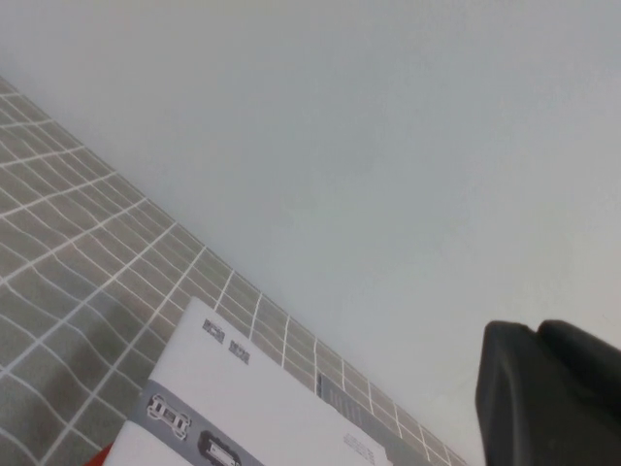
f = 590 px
**What's the depth to the white book at (244,409) (cm)? Format: JSON**
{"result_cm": 38.1}

**Say the depth of the point at (211,442). I need it in cm. Format: JSON**
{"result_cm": 32.4}

